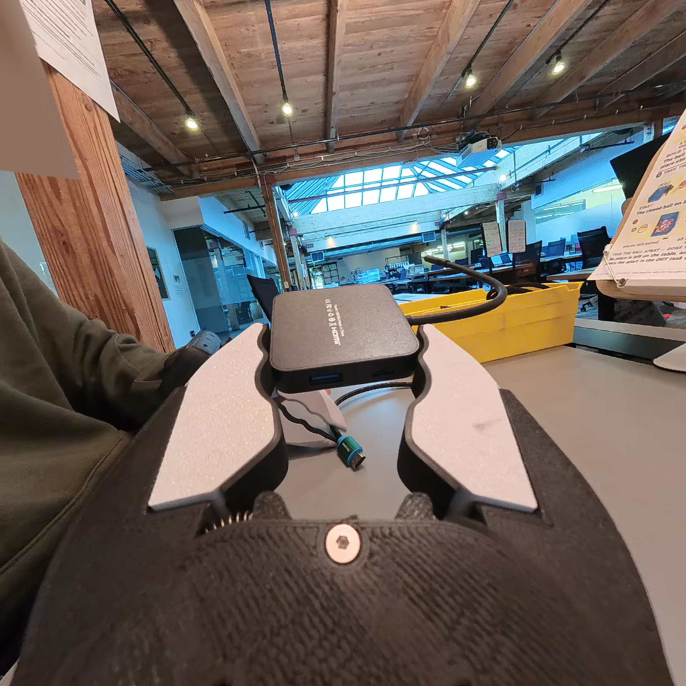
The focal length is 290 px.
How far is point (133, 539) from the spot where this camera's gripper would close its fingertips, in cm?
10.9

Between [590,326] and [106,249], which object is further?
[106,249]

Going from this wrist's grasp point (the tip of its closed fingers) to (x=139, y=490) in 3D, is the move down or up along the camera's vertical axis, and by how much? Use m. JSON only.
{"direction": "down", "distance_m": 0.039}

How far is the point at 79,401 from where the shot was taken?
15.91 inches

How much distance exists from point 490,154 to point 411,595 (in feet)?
20.711

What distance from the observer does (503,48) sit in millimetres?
3662

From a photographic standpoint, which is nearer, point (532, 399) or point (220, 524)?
point (220, 524)

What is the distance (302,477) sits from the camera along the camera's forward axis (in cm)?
25.9

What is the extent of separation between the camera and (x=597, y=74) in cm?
443.0

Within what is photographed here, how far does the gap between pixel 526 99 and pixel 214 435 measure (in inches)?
272.71

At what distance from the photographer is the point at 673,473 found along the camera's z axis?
19.5cm

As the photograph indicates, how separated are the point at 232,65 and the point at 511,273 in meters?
3.866

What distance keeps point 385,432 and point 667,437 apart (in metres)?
0.230

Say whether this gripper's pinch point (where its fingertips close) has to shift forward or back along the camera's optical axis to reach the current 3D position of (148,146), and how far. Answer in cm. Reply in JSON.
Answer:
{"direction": "forward", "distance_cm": 401.5}

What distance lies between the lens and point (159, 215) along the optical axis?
4.910 m

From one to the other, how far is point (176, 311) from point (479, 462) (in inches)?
217.59

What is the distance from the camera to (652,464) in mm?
205

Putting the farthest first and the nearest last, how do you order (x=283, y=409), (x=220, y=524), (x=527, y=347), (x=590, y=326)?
(x=590, y=326) → (x=527, y=347) → (x=283, y=409) → (x=220, y=524)

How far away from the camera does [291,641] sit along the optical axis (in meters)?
0.040

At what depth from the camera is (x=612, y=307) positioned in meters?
2.081

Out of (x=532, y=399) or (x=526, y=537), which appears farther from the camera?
(x=532, y=399)

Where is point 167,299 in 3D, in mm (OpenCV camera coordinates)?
(-2811, -696, 4617)

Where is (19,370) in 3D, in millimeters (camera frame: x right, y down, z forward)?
(-312, 27, 278)

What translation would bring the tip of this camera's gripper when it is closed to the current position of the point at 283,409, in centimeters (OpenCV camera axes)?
(-6.2, 7.6, 15.1)

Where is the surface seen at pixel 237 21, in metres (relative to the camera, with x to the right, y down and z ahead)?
(-0.990, -3.024, 2.708)

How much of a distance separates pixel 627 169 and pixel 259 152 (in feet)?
14.584

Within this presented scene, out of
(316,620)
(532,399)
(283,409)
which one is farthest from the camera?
(532,399)
